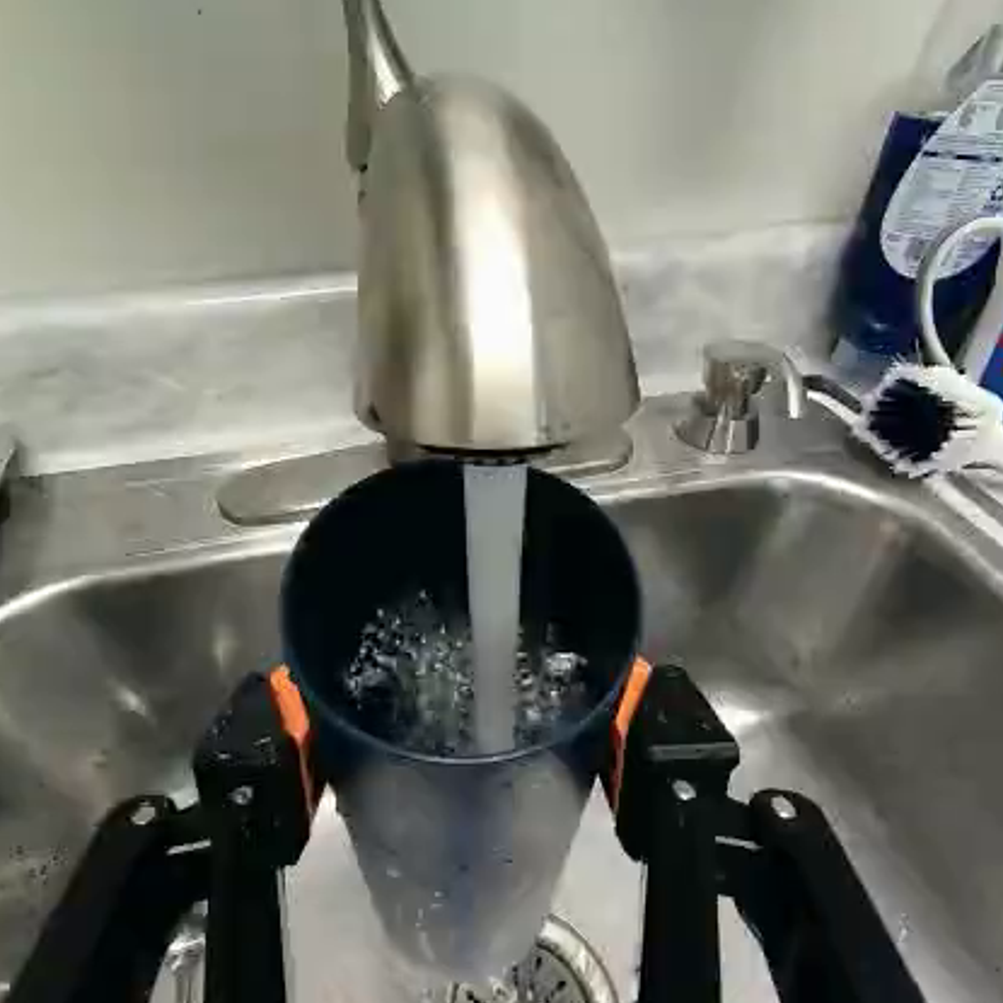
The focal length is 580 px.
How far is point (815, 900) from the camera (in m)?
0.10
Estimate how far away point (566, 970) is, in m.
0.35
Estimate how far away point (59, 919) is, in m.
0.10
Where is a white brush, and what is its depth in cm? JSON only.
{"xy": [926, 419], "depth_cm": 32.8}
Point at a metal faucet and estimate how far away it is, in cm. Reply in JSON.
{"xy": [738, 366], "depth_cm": 34.0}
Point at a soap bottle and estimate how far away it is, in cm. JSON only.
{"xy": [984, 107], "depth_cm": 30.7}
